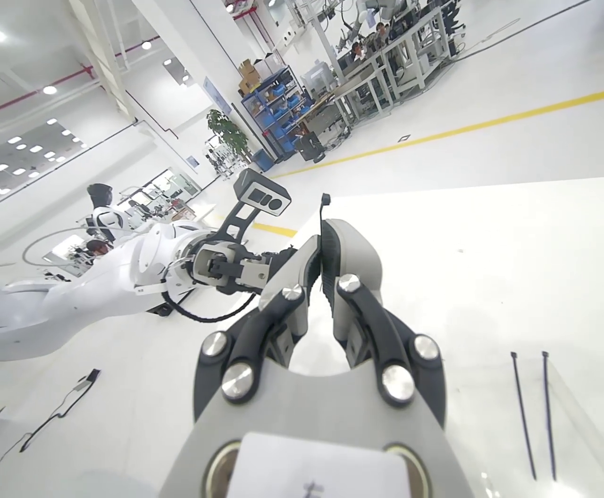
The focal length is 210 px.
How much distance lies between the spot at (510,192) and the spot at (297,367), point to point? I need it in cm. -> 51
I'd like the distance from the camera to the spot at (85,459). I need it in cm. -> 155
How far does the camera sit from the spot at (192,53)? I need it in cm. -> 377
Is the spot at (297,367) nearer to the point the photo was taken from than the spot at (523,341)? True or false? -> False.
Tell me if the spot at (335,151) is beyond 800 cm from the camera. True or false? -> False.
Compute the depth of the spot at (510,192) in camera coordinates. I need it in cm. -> 40
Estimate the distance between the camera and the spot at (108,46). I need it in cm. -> 447
